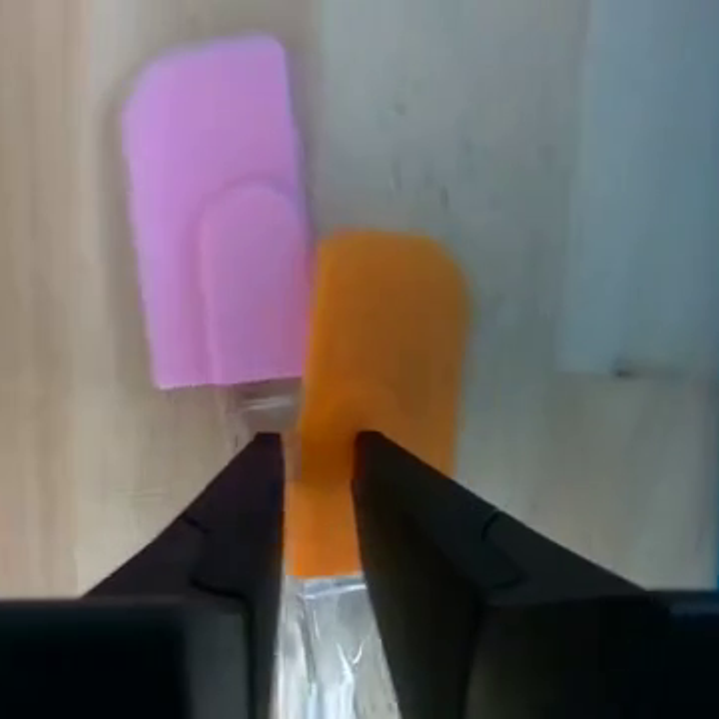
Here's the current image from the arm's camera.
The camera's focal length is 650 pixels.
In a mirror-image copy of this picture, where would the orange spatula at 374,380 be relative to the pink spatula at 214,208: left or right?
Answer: Left
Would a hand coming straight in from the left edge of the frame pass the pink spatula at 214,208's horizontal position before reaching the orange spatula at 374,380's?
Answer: Yes
